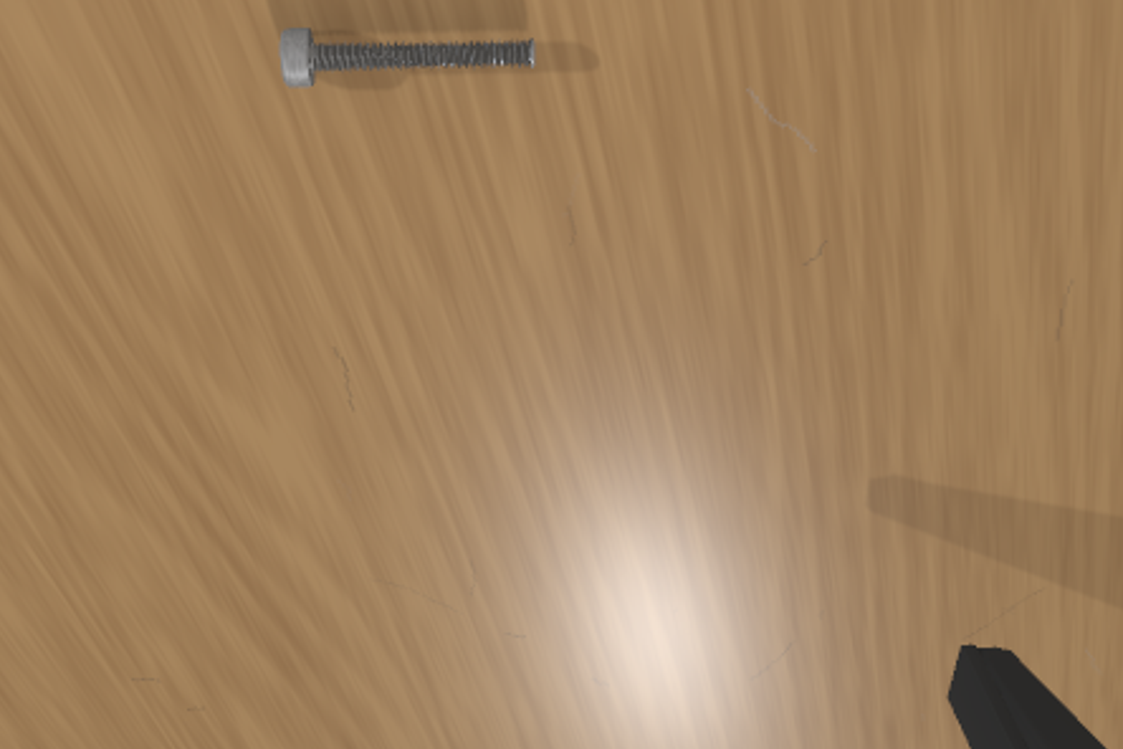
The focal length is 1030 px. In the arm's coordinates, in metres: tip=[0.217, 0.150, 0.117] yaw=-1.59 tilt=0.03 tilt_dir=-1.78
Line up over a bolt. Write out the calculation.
Bolt: pixel (385, 56)
Where the gripper would land: (427, 278)
Offset right in the picture ≈ -0.003 m
Offset up in the picture ≈ 0.037 m
Picture right, in the arm's axes = (cos(yaw), sin(yaw)) = (cos(-1.59), sin(-1.59)) = (-0.019, -1.000)
Picture up, in the arm's axes = (-sin(yaw), cos(yaw)) = (1.000, -0.019)
Move = offset right × picture right + offset up × picture up = -0.003 × (-0.019, -1.000) + 0.037 × (1.000, -0.019) = (0.037, 0.002) m
Goal = tip + move = (0.217, 0.150) + (0.037, 0.002) = (0.254, 0.152) m
Length of the move = √(0.037² + 0.002²) = 0.037 m
Lined up to begin with (within 0.02 m)? 0.037 ≥ 0.02, so no
